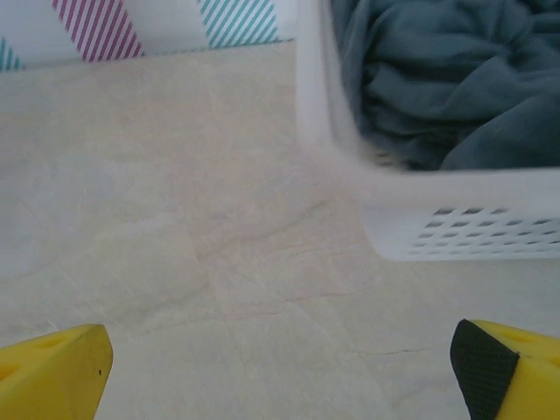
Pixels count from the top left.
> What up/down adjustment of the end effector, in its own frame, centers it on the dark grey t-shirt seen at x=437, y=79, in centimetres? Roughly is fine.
You'd move 5 cm up.
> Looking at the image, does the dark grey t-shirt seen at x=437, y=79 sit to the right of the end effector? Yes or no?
yes
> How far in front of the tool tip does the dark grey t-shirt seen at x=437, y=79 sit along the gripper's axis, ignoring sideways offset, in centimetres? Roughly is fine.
Estimated 15 cm.
